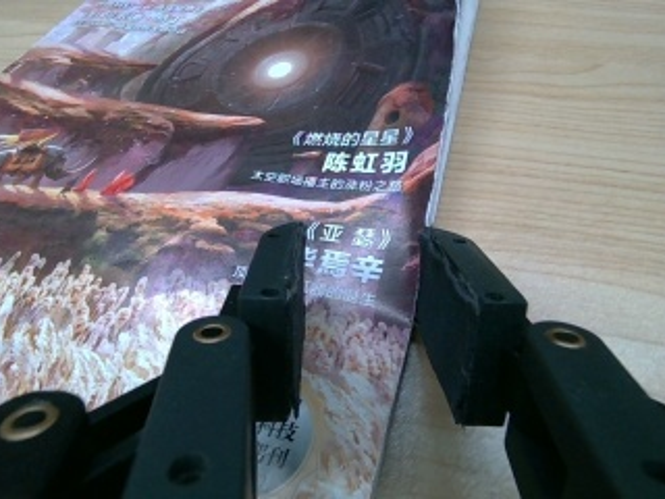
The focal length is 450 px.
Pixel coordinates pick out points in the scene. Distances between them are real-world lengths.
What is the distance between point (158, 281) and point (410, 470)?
0.068 metres

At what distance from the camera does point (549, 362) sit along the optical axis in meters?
0.062

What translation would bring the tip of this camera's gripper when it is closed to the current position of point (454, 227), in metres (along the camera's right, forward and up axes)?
(0.028, 0.017, 0.013)

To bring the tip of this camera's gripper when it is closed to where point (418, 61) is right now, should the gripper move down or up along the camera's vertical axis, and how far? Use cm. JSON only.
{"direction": "up", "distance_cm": 6.9}

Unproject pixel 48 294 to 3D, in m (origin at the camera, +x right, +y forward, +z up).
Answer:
(-0.065, 0.102, -0.010)

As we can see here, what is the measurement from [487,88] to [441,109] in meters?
0.048

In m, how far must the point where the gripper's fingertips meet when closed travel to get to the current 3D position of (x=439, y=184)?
0.038

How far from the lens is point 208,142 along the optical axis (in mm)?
142

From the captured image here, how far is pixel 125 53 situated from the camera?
0.187 metres

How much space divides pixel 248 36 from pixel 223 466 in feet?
0.573

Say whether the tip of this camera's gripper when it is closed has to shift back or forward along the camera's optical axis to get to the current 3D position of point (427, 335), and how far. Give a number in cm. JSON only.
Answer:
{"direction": "back", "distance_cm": 2.2}

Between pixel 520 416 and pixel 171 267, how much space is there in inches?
3.04

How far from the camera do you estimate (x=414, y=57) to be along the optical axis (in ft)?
0.500

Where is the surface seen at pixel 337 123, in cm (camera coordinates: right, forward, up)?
(0.2, 13.7, 3.8)

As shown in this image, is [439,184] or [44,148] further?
[44,148]

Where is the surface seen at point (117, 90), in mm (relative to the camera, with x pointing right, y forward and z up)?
(-82, 171, 61)

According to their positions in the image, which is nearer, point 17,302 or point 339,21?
point 17,302

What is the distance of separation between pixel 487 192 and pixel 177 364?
0.349 ft

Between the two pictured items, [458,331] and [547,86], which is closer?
[458,331]

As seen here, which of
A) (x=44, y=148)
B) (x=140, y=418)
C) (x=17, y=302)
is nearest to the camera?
(x=140, y=418)

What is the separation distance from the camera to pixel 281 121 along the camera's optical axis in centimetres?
14.4

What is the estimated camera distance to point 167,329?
95 millimetres

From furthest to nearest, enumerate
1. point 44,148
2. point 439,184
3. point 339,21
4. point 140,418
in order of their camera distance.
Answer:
1. point 339,21
2. point 44,148
3. point 439,184
4. point 140,418

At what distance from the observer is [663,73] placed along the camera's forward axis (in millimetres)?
162

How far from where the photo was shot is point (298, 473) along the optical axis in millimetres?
80

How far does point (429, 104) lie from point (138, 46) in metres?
0.132

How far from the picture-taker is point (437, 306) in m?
0.085
